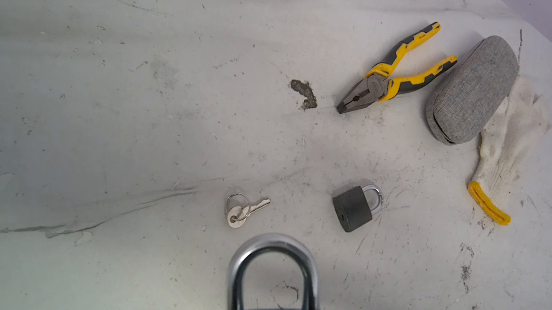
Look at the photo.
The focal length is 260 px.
**Question:** A pointer held at the yellow-handled pliers located at (374, 89) should indicate the white glove located at (517, 125). Which way in the image does it aim horizontally, left or right? Format: JSON
**Answer:** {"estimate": "right"}

**Question:** Gust hitting the white glove located at (517, 125) on its outward-facing side: would it move left or right in the photo? Format: JSON
**Answer:** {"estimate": "left"}

